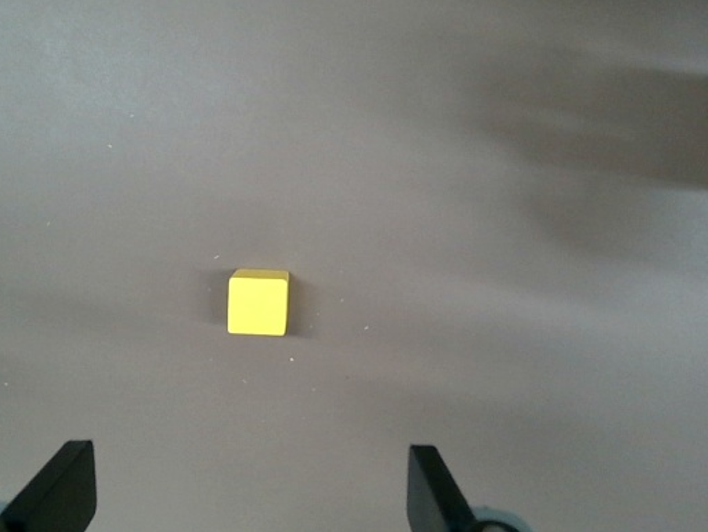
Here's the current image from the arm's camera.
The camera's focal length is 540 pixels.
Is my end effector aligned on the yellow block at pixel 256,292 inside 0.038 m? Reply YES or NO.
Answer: YES
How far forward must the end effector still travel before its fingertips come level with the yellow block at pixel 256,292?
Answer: The yellow block at pixel 256,292 is 0.294 m ahead.
